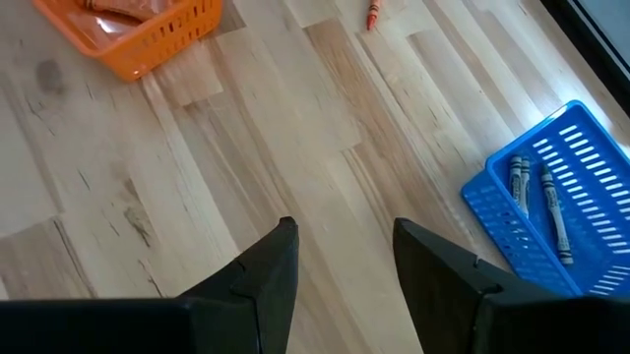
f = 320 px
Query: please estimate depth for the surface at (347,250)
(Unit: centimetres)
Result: I'd estimate 24.0 cm.
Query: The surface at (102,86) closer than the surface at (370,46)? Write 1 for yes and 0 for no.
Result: 1
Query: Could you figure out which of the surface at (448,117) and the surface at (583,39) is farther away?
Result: The surface at (583,39) is the more distant one.
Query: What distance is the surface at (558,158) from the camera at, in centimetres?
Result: 27.6 cm.
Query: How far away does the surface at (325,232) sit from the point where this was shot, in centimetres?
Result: 24.1 cm from the camera.
